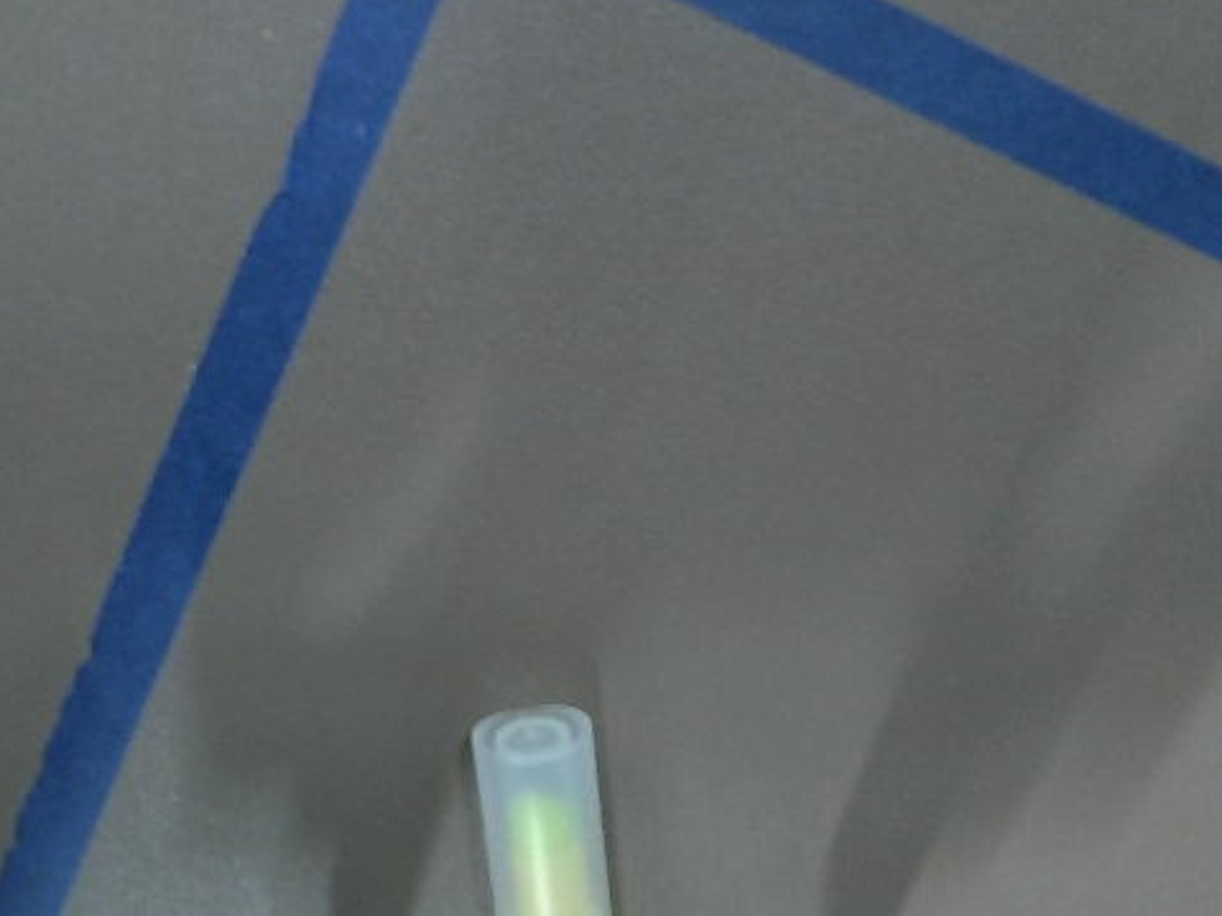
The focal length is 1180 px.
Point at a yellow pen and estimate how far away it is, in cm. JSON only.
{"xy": [534, 753], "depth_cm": 15.2}
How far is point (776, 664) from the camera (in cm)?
16.0
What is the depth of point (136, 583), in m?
0.15
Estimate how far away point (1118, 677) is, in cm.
16.3
